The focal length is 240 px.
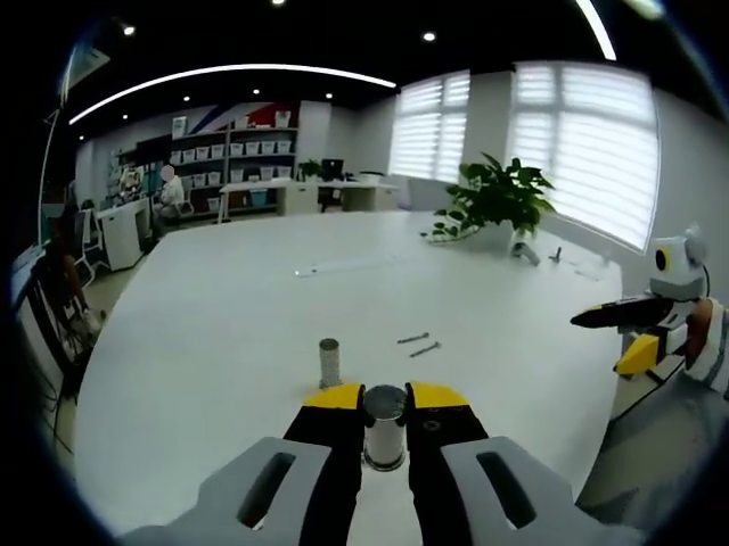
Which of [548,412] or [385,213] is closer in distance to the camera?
[548,412]

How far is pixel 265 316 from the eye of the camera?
34.3cm

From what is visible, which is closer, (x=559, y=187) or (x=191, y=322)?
(x=191, y=322)

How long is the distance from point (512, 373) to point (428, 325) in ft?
0.495

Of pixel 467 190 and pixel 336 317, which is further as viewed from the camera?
pixel 467 190

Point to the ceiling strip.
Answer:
(229, 68)

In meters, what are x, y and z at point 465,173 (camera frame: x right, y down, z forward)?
(0.326, -0.406, 0.828)

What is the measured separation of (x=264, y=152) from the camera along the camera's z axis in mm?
4047

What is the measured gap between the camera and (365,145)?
15.678 feet

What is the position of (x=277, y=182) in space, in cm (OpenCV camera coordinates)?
(-137.4, -127.7, 281.7)

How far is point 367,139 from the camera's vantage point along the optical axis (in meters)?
4.662

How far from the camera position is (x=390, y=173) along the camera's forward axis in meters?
4.194

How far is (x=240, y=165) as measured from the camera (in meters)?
3.928

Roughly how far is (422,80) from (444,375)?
4.526 meters

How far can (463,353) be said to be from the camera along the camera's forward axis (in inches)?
12.50

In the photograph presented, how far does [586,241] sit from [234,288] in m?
2.520

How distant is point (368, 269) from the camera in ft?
1.796

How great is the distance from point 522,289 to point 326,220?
760mm
